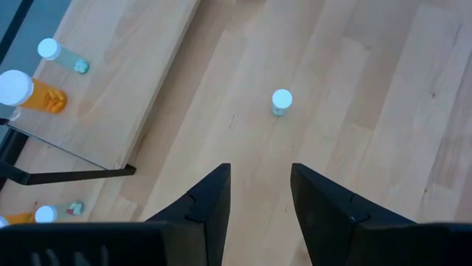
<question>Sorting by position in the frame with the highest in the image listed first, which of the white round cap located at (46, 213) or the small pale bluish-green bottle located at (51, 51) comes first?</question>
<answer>the small pale bluish-green bottle</answer>
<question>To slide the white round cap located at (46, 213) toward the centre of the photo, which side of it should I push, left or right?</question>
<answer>left</answer>
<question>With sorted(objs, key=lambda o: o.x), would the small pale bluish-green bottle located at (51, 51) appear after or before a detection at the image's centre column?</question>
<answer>before</answer>
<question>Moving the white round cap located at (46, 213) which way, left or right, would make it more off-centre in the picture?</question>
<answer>left</answer>
